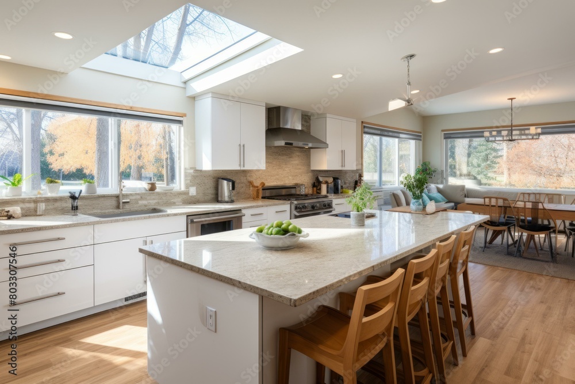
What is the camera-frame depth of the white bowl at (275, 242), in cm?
190.5
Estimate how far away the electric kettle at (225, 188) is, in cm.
443.8
